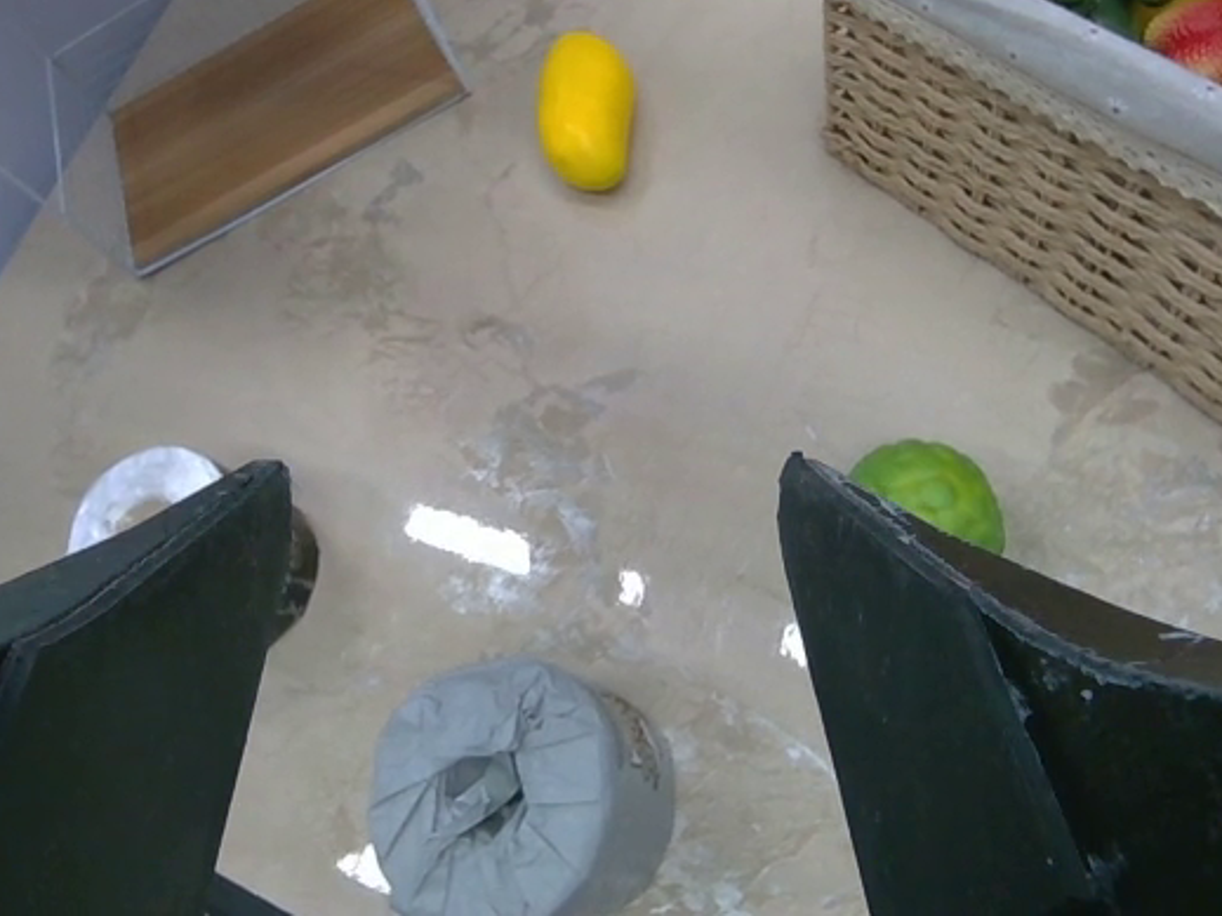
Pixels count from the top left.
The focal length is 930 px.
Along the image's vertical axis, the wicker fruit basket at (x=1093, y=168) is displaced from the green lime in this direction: up.
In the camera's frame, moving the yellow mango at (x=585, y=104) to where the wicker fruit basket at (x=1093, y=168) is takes 8.3 in right, 3.2 in down and 7.6 in back.
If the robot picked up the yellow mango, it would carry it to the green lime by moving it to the right in the frame.
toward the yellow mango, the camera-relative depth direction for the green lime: farther
